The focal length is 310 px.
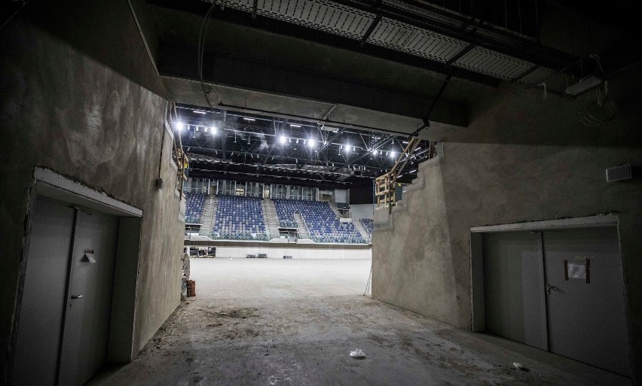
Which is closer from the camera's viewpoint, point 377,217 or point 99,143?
point 99,143

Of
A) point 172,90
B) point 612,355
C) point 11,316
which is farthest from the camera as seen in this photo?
point 172,90

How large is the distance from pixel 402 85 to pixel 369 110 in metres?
0.77

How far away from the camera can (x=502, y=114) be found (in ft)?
16.0

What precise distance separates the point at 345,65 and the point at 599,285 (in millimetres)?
4398

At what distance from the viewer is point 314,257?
2605 centimetres

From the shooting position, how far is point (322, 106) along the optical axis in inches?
196

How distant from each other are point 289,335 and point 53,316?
10.4ft

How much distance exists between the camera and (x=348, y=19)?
10.5ft

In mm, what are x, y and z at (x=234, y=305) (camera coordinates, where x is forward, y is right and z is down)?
(6855, -1918, 2512)

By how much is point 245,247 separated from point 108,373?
845 inches

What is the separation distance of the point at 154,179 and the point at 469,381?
4.47 m

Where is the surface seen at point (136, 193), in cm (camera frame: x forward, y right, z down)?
(346, -208, 0)

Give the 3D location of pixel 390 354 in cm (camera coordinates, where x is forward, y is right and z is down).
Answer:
(407, 92, 213)

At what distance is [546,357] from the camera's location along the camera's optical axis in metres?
4.02

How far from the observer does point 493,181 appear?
16.0ft

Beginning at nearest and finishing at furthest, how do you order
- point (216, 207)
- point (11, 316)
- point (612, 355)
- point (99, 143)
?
1. point (11, 316)
2. point (99, 143)
3. point (612, 355)
4. point (216, 207)

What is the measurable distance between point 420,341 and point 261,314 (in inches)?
122

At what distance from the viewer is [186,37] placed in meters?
4.14

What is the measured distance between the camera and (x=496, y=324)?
5.05m

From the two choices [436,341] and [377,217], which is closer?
[436,341]

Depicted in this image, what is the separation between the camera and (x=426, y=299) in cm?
606

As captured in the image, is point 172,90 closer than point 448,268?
Yes
